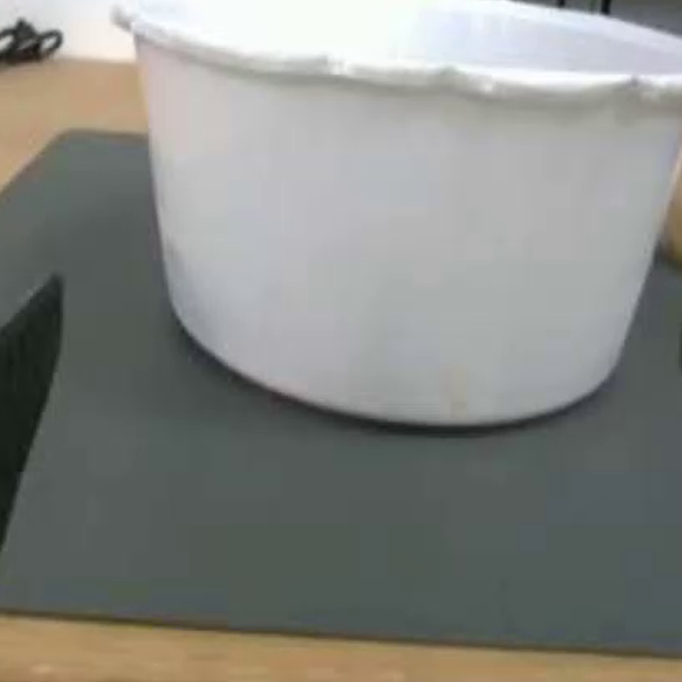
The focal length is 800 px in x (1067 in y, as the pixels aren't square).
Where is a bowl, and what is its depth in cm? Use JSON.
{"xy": [424, 194], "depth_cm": 23.8}
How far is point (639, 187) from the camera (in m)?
0.265
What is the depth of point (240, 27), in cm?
39.4
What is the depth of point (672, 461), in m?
0.285
